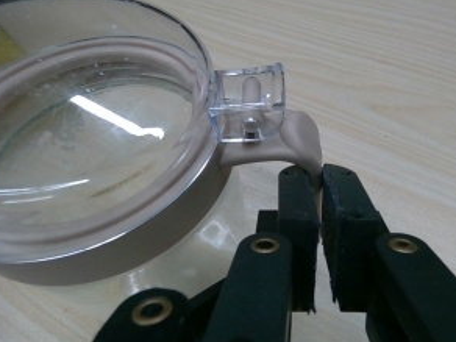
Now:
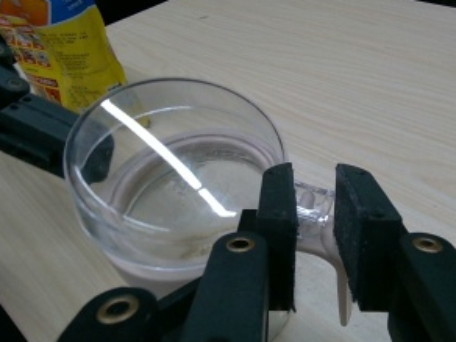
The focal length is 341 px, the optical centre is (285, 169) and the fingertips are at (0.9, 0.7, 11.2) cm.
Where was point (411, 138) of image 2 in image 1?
[356, 62]
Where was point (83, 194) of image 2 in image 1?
out of view
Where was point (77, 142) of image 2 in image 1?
out of view
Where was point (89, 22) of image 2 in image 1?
out of view
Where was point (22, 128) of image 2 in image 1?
out of view
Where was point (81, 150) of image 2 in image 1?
out of view
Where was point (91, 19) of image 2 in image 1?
out of view
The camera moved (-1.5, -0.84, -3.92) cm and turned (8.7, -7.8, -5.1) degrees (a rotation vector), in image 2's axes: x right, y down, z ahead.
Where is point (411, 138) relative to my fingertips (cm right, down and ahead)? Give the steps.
Same point in image 1: (356, 62)
Lens distortion: small
With the camera's turn undone = (356, 62) rotated by (-8.7, 7.8, 5.1) degrees = (410, 122)
Parallax in y = 122 − 138 = -16 px
Pixels from centre = 122 − 169 = -47 px
Depth = (focal length × move down − pixels from centre × move ahead) / parallax = (341 × (-0.84) − (-47) × (-3.92)) / (-16) = (-286.44 − 184.24) / (-16) = -470.68 / (-16) = 29.4 cm
Right of the camera = (x − centre x) × depth / focal length = (411 − 285) × 29.4 / 341 = 10.9 cm
Down from the camera = (y − centre y) × depth / focal length = (138 − 169) × 29.4 / 341 = -2.7 cm
From the fingertips = (right, down, depth) − fingertips = (10.9, -2.7, 29.4) − (0.9, 0.7, 11.2) = (10.0, -3.4, 18.2) cm
Is that point where the fingertips would close? no
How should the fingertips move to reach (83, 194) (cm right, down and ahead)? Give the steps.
Same point in image 1: out of view, so can't triangulate
Depth ≈ 11.8 cm
Right of the camera = (x − centre x) × depth / focal length = (83 − 285) × 11.8 / 341 = -7.0 cm
Down from the camera = (y − centre y) × depth / focal length = (194 − 169) × 11.8 / 341 = 0.9 cm
From the fingertips = (right, down, depth) − fingertips = (-7.0, 0.9, 11.8) − (0.9, 0.7, 11.2) = (-7.9, 0.2, 0.6) cm
Is that point where the fingertips would close? no
